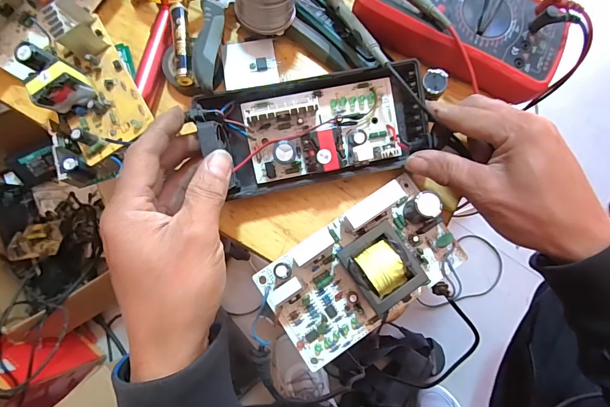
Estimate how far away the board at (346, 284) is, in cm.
27.6
